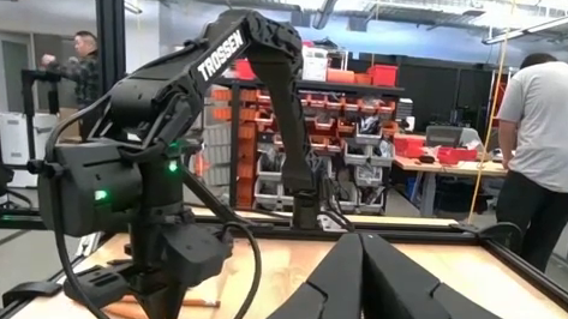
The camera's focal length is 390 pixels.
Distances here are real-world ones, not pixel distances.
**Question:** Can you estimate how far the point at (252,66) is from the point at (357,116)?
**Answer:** Roughly 166.5cm

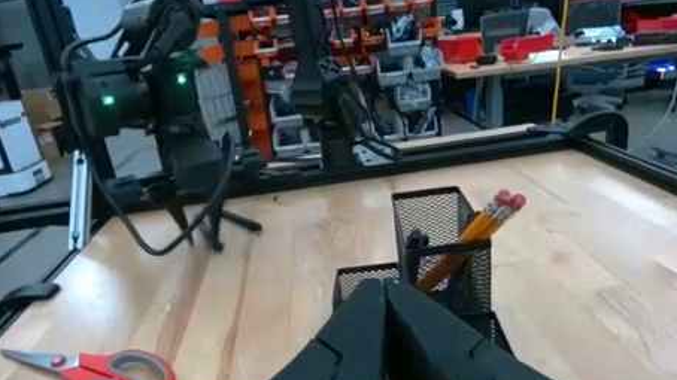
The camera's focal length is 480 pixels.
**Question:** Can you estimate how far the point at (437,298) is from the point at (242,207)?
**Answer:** Roughly 42.4cm

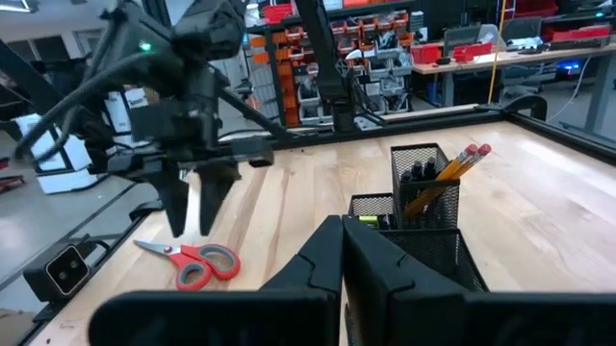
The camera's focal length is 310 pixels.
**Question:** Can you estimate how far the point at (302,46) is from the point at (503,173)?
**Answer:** Roughly 186.3cm

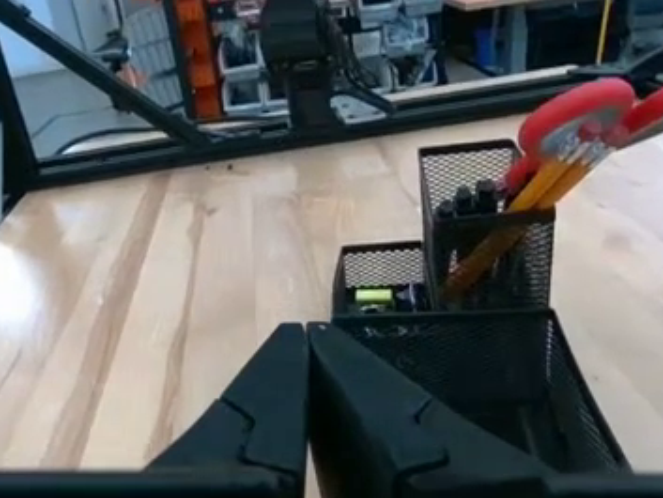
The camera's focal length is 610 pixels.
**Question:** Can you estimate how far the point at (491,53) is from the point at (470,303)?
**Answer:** Roughly 242.4cm

